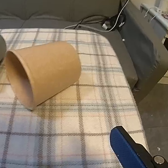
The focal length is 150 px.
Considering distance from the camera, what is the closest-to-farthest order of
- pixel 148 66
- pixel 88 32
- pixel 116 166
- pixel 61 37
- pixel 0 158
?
pixel 0 158
pixel 116 166
pixel 61 37
pixel 88 32
pixel 148 66

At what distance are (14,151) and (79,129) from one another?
95 millimetres

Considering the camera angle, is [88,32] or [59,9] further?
[59,9]

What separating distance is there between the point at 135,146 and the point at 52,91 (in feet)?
0.469

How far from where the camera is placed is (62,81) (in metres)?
0.210

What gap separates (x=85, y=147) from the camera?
19.7 centimetres

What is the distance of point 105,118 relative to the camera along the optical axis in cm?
23.4

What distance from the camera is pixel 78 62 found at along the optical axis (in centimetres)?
22.6

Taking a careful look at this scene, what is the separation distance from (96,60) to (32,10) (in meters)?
0.724

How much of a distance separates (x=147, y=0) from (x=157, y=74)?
0.728 meters

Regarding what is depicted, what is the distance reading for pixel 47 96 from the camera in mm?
203

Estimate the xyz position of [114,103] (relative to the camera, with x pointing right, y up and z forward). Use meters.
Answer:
(0.052, -0.032, 0.260)

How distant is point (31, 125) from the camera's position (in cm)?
20.3

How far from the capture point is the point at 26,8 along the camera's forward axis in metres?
0.820

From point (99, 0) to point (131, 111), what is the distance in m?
0.803

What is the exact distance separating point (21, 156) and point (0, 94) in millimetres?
113

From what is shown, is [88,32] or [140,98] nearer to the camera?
[88,32]

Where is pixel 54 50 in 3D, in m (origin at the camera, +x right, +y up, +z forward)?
(-0.040, 0.045, 0.203)

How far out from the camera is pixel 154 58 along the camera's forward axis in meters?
0.579

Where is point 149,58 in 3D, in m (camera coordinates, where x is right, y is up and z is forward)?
(0.284, 0.101, 0.610)

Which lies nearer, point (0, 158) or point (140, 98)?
point (0, 158)

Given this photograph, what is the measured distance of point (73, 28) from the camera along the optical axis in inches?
32.61

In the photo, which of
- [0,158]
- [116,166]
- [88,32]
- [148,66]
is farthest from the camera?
[148,66]
